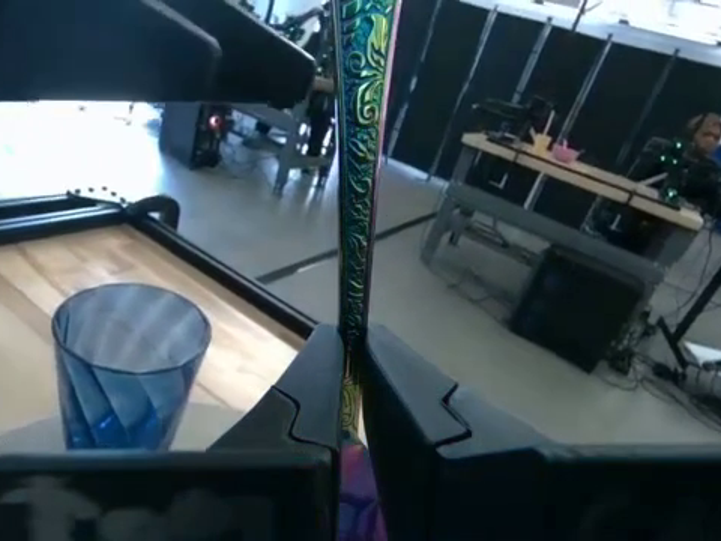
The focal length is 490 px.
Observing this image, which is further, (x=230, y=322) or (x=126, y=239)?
(x=126, y=239)

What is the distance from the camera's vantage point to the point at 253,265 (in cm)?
242.8

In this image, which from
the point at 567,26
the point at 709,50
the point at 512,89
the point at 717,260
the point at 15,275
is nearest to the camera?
the point at 15,275

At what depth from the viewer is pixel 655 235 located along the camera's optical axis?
8.587 ft

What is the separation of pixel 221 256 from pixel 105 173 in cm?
109.5

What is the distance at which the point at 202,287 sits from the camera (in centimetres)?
54.6

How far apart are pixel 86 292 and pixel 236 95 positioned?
0.701 feet

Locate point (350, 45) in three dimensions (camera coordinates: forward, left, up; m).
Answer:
(0.082, 0.002, 0.038)

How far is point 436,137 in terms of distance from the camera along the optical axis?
202.36 inches

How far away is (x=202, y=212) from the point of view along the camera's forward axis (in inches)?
109.75

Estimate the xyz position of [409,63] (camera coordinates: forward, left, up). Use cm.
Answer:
(510.2, -49.6, 214.6)

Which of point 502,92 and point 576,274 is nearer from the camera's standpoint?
point 576,274

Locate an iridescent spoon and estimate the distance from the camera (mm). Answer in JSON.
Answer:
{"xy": [359, 166], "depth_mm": 89}

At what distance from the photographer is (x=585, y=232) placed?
271.5 centimetres

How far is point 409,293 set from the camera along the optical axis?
8.861 ft

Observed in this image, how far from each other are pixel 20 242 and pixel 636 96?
15.399ft

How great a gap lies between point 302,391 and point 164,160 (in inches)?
143.29

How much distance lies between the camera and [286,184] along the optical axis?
370.2 centimetres
